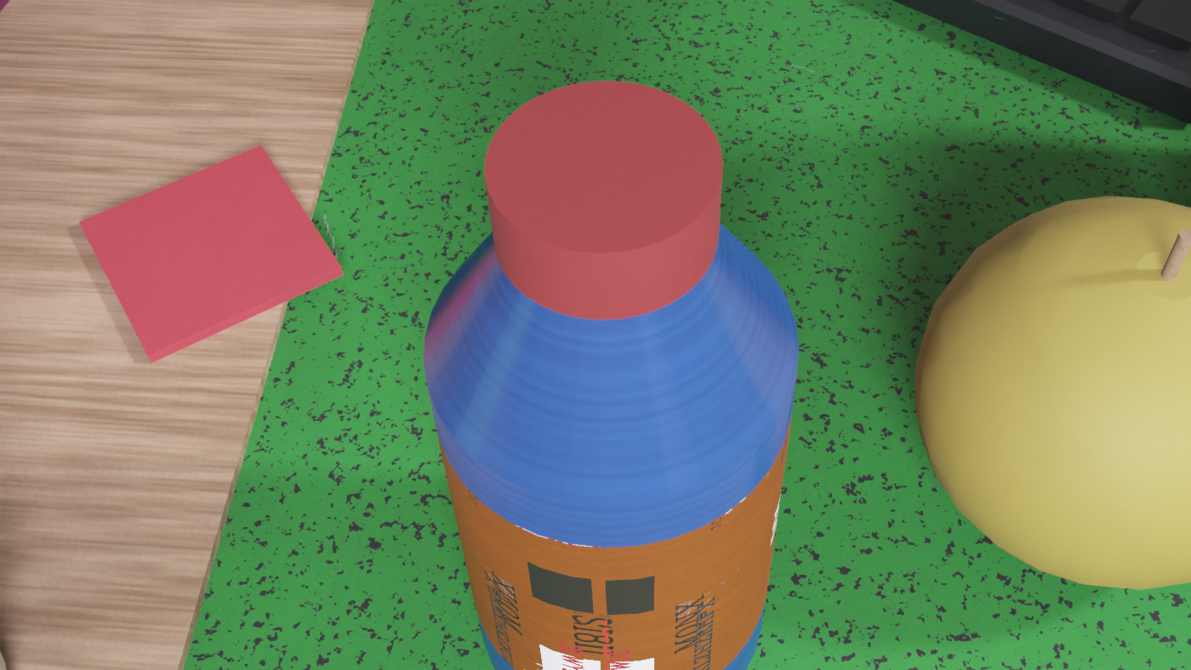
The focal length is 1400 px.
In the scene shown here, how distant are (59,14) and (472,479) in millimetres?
247

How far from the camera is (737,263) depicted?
7.62 inches

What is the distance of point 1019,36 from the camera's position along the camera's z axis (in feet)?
1.177

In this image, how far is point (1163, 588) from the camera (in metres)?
0.272

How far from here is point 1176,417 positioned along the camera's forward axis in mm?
224

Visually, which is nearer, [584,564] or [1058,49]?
[584,564]

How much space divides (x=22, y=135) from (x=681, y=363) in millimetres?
237

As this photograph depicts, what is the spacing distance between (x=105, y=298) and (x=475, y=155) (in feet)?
0.309

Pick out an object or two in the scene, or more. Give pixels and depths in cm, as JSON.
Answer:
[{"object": "bottle", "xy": [612, 394], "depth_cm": 18.3}]

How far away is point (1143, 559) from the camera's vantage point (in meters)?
0.237

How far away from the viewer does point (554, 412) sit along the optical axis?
0.186 metres

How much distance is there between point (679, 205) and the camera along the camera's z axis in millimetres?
171

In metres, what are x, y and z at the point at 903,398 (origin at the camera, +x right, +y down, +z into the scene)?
(0.066, 0.014, 0.301)

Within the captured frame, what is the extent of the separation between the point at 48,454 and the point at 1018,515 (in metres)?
0.196

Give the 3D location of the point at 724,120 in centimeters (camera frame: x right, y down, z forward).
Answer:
(3.3, -5.4, 35.4)

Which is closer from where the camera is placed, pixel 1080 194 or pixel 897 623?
pixel 897 623

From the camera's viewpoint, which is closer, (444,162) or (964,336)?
(964,336)

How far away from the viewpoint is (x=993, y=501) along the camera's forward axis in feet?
0.803
